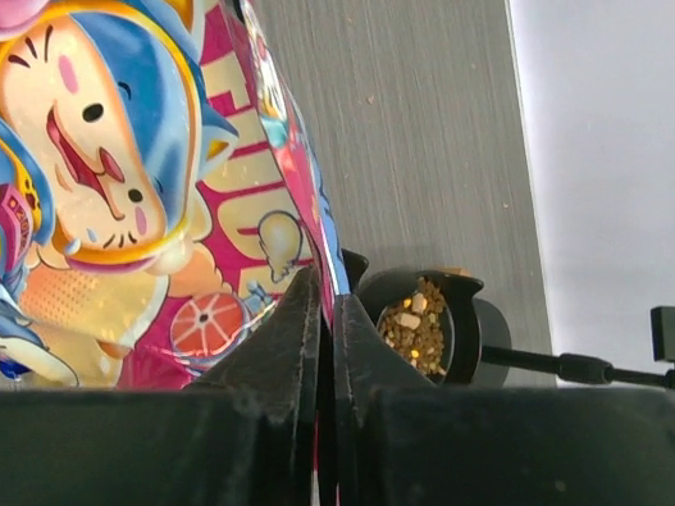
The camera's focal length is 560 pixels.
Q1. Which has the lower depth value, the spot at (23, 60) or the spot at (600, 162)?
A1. spot at (23, 60)

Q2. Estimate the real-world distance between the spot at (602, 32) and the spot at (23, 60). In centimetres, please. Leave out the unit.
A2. 57.7

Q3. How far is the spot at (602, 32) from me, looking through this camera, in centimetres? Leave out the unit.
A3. 57.0

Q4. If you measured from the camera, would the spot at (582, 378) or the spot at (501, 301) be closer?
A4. spot at (582, 378)

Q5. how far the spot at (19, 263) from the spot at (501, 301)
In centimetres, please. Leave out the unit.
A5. 51.6

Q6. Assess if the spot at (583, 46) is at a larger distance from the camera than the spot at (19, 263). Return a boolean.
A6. True

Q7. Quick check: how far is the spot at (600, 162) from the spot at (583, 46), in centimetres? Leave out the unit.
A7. 12.6

